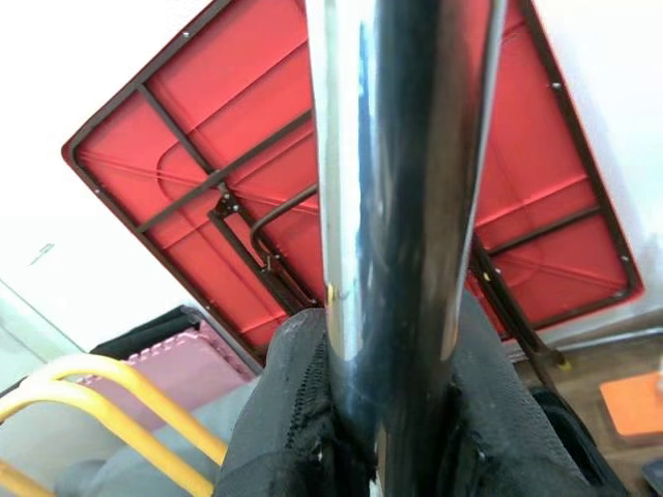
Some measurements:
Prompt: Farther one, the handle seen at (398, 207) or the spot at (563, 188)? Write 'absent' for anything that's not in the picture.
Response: The spot at (563, 188)

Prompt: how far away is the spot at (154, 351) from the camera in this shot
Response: 117.0cm

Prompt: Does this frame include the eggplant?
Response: No

